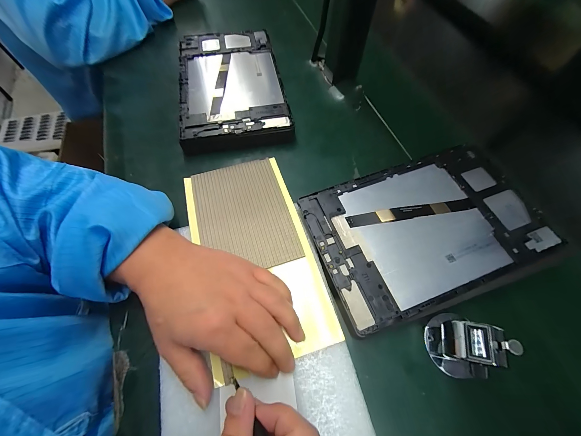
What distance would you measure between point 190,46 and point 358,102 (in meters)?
0.284

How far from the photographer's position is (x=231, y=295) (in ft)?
0.664

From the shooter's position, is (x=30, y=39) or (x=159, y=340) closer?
(x=159, y=340)

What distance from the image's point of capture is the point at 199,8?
509mm

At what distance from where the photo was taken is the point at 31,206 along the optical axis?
0.653 feet

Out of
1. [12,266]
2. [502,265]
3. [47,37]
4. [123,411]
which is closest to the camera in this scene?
[12,266]

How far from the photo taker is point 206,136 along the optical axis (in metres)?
0.315

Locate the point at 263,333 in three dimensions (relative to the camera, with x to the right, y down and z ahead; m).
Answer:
(-0.022, 0.093, 0.199)

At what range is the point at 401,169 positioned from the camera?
0.967 ft

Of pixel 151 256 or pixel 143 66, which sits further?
pixel 143 66

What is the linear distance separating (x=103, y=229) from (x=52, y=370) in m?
0.114

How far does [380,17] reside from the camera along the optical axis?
0.887 m

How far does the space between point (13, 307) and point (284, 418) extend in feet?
0.700

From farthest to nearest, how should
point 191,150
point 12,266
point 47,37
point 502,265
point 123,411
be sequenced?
point 47,37
point 191,150
point 502,265
point 123,411
point 12,266

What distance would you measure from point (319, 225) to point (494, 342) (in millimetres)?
171

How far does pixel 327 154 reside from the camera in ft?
1.118

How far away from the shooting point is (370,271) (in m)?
0.238

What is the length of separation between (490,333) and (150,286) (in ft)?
0.889

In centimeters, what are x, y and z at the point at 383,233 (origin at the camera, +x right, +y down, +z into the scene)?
(9.8, 1.6, 25.9)

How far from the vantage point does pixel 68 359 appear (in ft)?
0.661

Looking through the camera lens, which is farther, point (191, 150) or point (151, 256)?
point (191, 150)

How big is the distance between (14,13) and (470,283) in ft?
2.170

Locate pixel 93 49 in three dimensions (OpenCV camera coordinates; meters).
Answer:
(-0.307, -0.264, 0.385)
